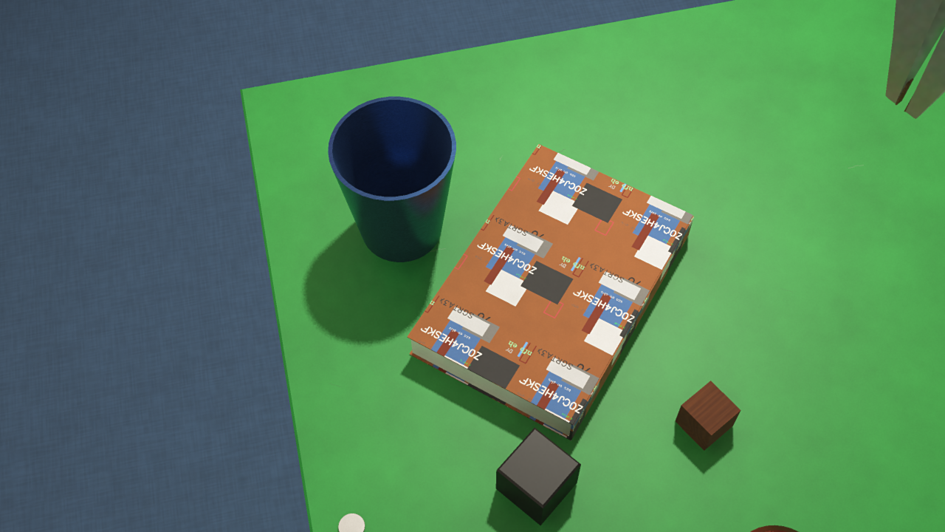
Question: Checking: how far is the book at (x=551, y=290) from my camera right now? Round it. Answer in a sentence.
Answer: The camera depth at the book at (x=551, y=290) is 82 centimeters.

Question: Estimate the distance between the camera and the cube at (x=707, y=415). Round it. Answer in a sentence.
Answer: The distance between the lens and the cube at (x=707, y=415) is 77 centimeters.

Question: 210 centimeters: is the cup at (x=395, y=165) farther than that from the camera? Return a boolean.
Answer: false

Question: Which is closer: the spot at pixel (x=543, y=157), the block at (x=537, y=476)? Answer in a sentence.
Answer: Between the spot at pixel (x=543, y=157) and the block at (x=537, y=476), the one that comes first in depth is the block at (x=537, y=476).

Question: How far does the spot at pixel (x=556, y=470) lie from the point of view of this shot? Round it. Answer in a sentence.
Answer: The spot at pixel (x=556, y=470) has a depth from the camera of 74 centimeters.

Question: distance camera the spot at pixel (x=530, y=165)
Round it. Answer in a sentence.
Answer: The range from the camera to the spot at pixel (x=530, y=165) is 88 centimeters.

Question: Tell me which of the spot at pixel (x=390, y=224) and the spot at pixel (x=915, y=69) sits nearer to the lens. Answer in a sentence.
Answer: Comparing the spot at pixel (x=390, y=224) with the spot at pixel (x=915, y=69), the nearer to the camera is the spot at pixel (x=915, y=69).

